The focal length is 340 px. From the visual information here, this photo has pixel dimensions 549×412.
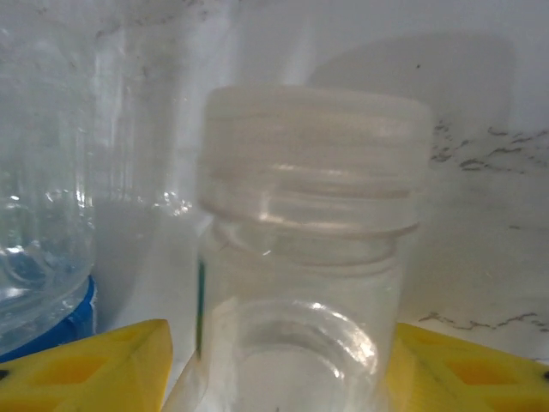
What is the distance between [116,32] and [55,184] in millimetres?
55

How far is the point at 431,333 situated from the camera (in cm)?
8.2

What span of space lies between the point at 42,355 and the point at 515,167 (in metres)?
0.113

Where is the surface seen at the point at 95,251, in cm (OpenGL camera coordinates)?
(-6.2, -1.5, -11.7)

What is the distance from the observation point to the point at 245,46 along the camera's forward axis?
87 millimetres

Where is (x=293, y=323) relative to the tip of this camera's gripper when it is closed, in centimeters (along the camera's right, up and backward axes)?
(0.5, 0.5, 0.2)

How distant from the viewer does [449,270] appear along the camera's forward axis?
0.290 feet

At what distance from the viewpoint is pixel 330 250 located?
0.086 m

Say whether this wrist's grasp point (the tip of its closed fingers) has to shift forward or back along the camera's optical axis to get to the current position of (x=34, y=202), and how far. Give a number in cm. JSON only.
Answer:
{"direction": "forward", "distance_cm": 2.5}

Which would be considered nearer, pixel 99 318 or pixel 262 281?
pixel 262 281

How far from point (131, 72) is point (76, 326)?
0.248ft

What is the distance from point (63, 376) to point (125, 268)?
0.049m

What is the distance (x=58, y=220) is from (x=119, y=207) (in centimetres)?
2.7

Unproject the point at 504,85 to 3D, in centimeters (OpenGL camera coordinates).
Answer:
(5.2, 2.8, -7.5)

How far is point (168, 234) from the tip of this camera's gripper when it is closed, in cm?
4.6

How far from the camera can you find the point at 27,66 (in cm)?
10.5

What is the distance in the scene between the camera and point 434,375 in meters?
0.064

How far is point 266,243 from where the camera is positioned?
0.292ft

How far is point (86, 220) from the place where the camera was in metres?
0.114

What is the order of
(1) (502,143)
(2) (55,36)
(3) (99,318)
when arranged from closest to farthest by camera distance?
(1) (502,143)
(2) (55,36)
(3) (99,318)

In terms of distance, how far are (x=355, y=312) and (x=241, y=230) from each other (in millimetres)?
37

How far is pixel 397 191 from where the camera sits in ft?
0.274

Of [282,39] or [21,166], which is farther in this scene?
[21,166]

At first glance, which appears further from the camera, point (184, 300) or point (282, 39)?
point (184, 300)

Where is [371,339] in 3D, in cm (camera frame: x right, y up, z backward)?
(2.6, -3.5, -9.1)

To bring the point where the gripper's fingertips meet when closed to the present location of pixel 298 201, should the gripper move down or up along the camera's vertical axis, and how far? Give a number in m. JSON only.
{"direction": "up", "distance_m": 0.038}

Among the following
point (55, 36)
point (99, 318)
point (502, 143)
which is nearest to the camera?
point (502, 143)
